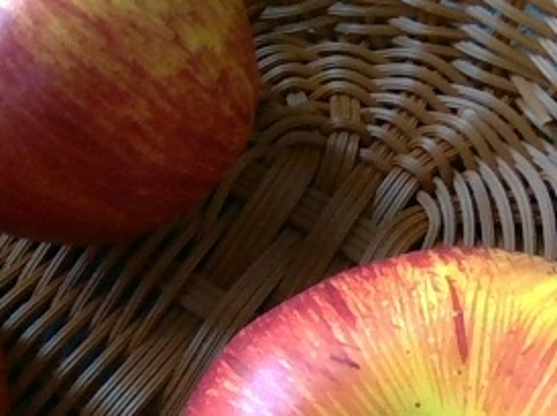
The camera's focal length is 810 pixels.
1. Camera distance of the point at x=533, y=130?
about 20.6 cm
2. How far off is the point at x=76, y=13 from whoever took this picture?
about 14.1 cm
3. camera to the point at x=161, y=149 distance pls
about 15.2 cm
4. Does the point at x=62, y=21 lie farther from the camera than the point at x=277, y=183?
no
